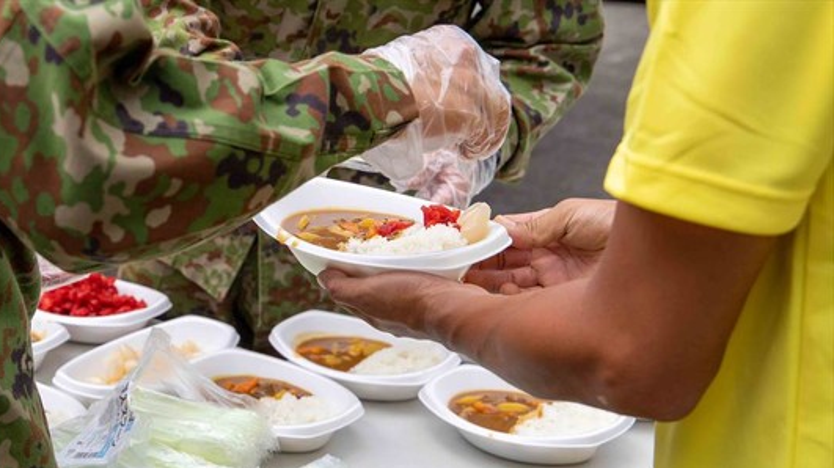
the clear plastic glove @ (443, 101) or the white plastic bowl @ (371, 203) farther away: The white plastic bowl.
further back: the spot at (749, 233) or the spot at (13, 374): The spot at (13, 374).
the spot at (820, 405) observed depth: 115 centimetres.
the spot at (270, 297) depth (from camera): 218 centimetres.
point-to-point distance the spot at (13, 374)–the white plastic bowl @ (371, 203): 48 centimetres.
d(the spot at (270, 297), the clear plastic glove @ (443, 101)): 74 centimetres.
